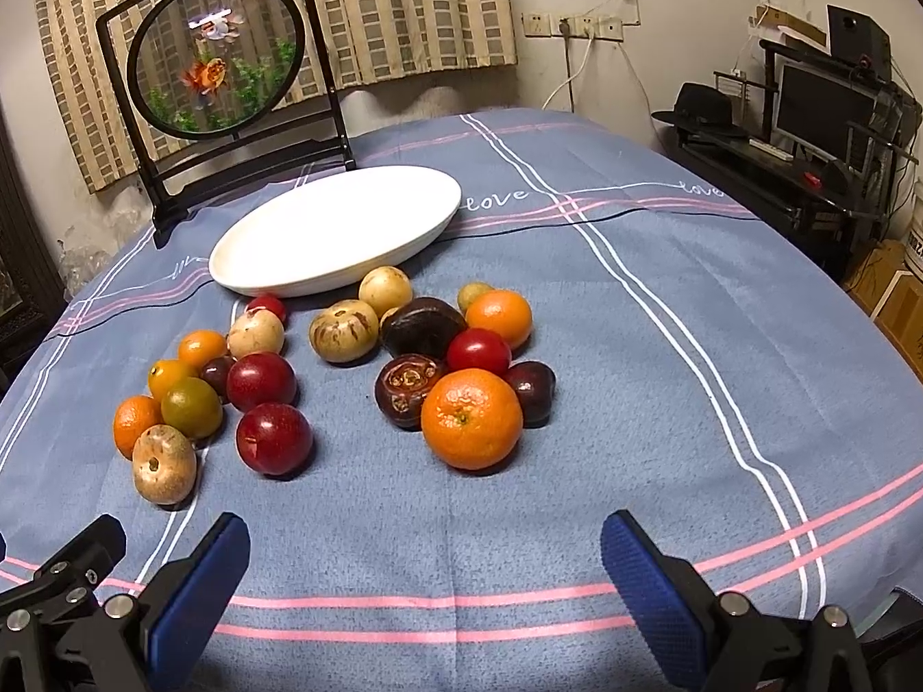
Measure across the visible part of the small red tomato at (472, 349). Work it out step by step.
True size: about 3.3 cm
Endpoints: (448, 347), (511, 354)
Size in pixels = sqrt((511 - 448)^2 + (354 - 347)^2) = 63 px
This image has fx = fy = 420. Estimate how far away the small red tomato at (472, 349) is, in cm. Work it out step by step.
Distance from the camera = focal length * true size / size in pixels = 420 * 3.3 / 63 = 22.0 cm
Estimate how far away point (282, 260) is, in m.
0.390
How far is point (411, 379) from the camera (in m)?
0.220
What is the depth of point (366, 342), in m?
0.256
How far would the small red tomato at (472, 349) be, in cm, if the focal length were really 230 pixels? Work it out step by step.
Distance from the camera = focal length * true size / size in pixels = 230 * 3.3 / 63 = 12.0 cm
